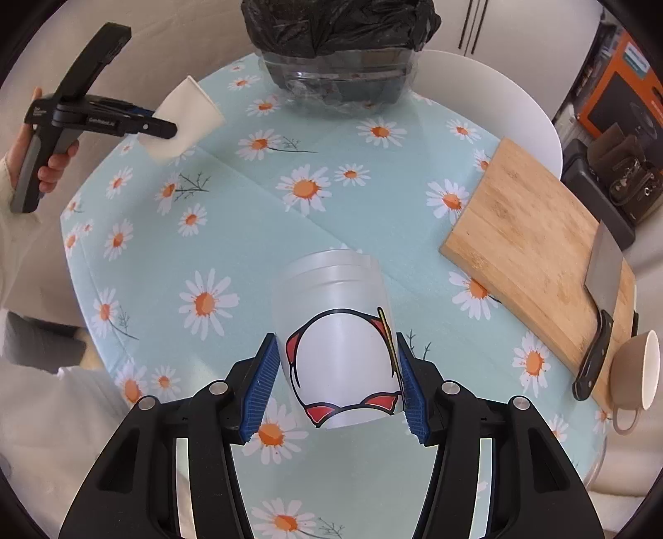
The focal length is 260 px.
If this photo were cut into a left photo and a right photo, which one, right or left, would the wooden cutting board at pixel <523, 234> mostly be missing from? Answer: left
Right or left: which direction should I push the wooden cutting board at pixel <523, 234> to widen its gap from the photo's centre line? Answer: right
